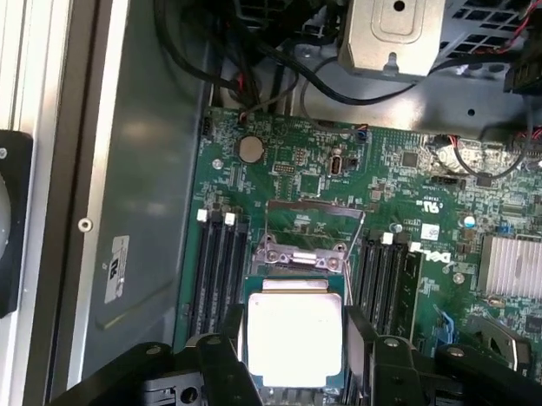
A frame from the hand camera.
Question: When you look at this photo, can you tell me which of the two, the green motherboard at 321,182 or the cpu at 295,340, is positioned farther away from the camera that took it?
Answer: green motherboard

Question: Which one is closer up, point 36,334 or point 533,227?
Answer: point 36,334

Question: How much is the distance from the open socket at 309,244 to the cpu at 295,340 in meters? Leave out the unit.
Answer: 0.136

